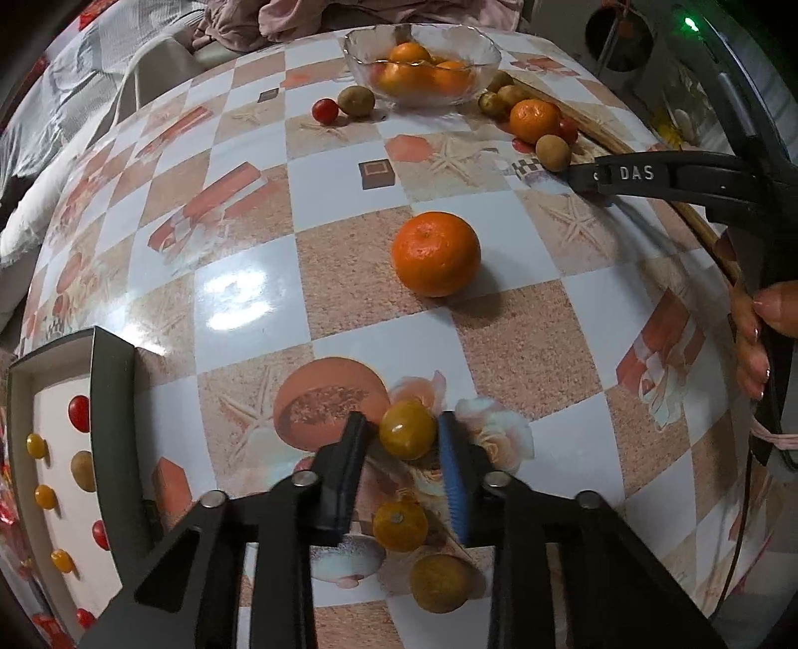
Input: Under the rule 'ignore the red cherry tomato near (325,109) unless it is the farther of it and the orange near (436,253) from the lens', is the red cherry tomato near (325,109) ignored?
Output: no
Input: To make 'the orange near (436,253) is ___ the camera than the red cherry tomato near (325,109)' true, which would you put in the blank, closer to or farther from?
Output: closer to
